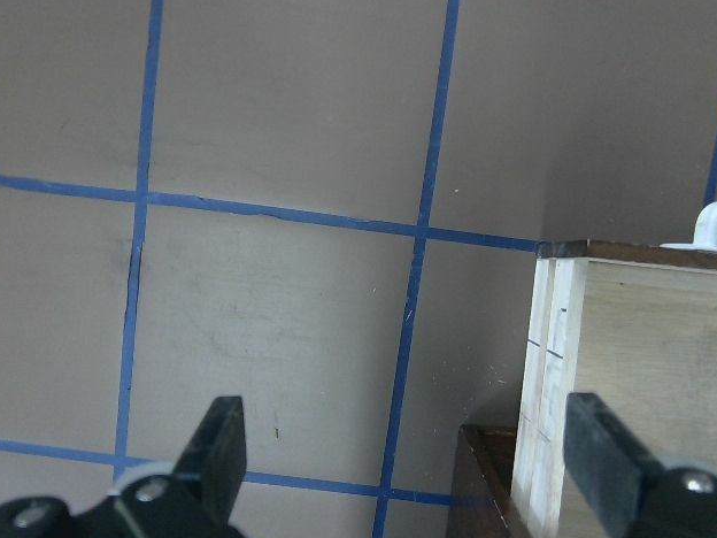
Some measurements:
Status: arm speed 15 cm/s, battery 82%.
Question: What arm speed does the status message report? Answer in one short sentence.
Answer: The reported arm speed is 15 cm/s.

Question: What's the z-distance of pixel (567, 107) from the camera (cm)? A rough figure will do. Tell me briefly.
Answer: About 44cm from the camera.

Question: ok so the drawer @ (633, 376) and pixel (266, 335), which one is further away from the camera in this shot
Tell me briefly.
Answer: Farther: pixel (266, 335)

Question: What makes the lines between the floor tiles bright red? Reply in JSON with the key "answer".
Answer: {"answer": "The lines between the tiles are blue, not red."}

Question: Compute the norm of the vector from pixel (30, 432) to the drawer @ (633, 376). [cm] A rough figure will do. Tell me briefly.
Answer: 49cm or so.

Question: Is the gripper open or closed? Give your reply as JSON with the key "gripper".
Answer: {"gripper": "open"}

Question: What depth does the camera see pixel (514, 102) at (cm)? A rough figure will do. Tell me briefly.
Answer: I'd say 44cm.

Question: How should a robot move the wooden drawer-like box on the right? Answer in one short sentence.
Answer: Hold the white piece on its dark edge and push or pull slowly and straight.

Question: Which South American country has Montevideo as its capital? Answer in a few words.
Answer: Uruguay

